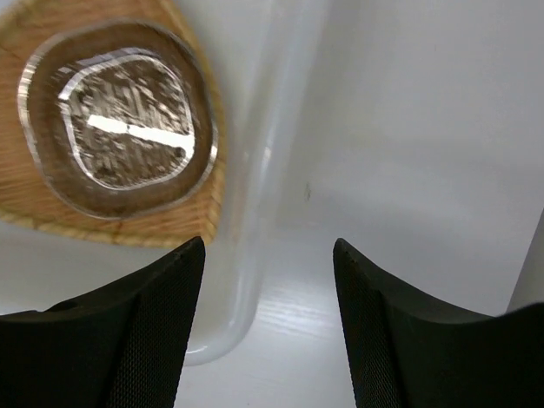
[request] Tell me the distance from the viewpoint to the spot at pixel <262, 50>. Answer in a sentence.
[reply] The depth is 305mm.
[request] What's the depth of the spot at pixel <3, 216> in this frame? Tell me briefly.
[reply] 276mm from the camera.
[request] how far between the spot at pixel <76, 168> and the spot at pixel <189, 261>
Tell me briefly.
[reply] Just about 221mm.
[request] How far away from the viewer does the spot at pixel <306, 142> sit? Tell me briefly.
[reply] Around 317mm.
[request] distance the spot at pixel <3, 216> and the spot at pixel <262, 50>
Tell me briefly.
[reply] About 256mm.
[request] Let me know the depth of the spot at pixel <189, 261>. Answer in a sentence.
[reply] I'd say 126mm.
